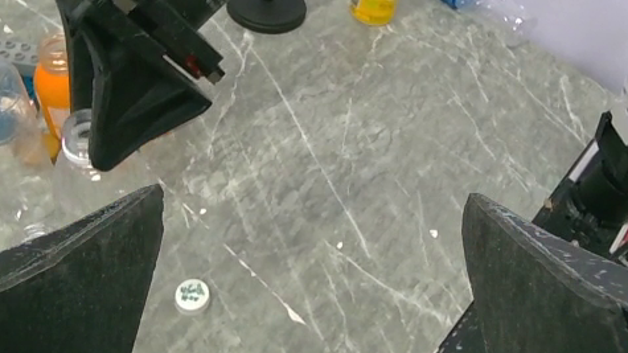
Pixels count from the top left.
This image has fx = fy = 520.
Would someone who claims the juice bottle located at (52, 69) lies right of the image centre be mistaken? yes
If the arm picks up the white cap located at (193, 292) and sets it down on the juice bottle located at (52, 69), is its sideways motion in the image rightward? no
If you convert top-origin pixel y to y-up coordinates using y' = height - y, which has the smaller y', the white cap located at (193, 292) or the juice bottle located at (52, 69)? the white cap
